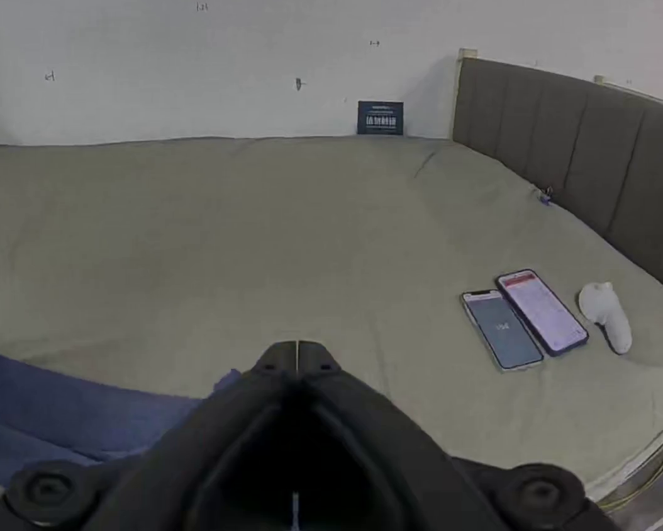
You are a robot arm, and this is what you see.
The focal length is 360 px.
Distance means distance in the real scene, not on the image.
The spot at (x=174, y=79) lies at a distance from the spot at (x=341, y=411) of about 127.4 cm.
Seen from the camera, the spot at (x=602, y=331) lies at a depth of 42.9 cm.
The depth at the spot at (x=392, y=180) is 82.8 cm.
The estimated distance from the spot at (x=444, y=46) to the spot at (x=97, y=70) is 129.4 cm.
